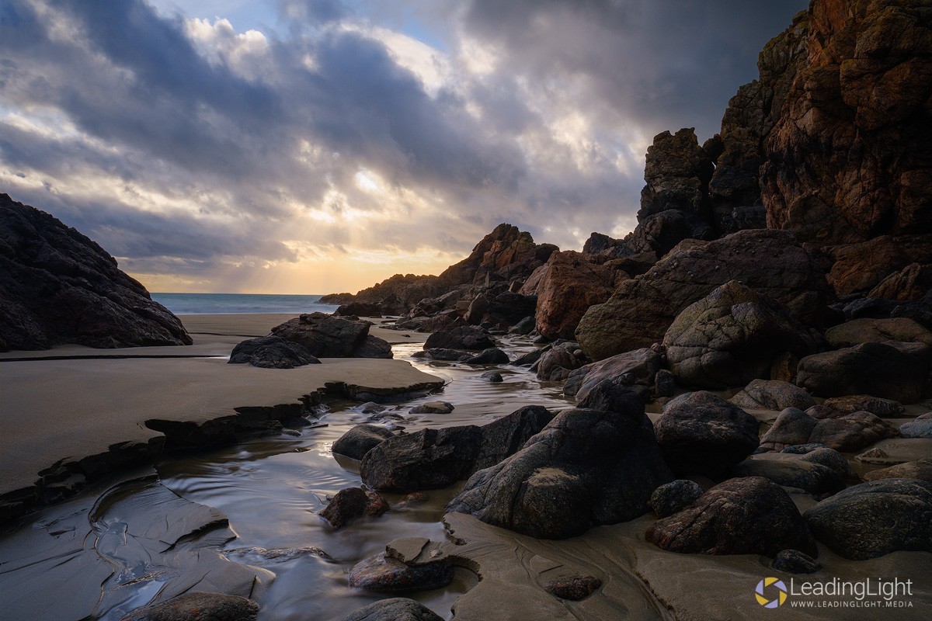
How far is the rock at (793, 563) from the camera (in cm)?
235.7
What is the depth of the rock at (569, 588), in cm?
233.6
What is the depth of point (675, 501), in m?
3.057
